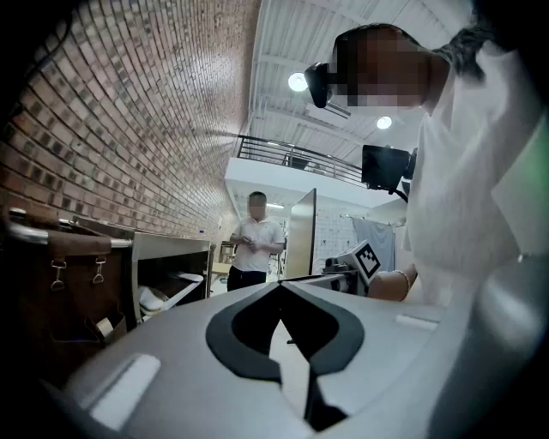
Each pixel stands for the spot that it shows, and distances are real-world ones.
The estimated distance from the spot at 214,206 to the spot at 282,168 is 184 cm.
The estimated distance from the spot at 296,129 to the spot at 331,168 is 231 cm.
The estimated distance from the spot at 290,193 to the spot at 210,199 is 193 cm.
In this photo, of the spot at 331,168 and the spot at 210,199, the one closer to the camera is the spot at 210,199.
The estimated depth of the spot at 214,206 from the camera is 253 cm.
